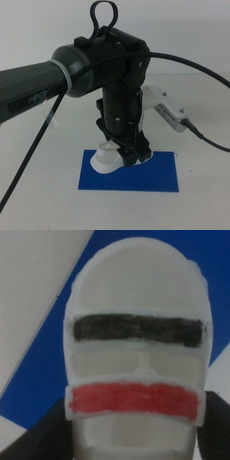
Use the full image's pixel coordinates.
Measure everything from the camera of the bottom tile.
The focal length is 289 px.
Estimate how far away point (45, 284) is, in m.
0.174
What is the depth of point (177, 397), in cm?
9.0
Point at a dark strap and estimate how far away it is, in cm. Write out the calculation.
Location: (138, 331)
Opposite edges: (73, 326), (201, 333)
Size in the image = sqrt((201 - 73)**2 + (333 - 326)**2) = 128 px
Actual size ~ 4.3 cm
Distance = focal length * actual size / size in the image = 289 * 4.3 / 128 = 9.7 cm
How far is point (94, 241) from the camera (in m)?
0.167
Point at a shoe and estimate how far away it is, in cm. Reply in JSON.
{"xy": [138, 351], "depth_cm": 9.0}
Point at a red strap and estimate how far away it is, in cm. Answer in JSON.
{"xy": [135, 399], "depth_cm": 8.7}
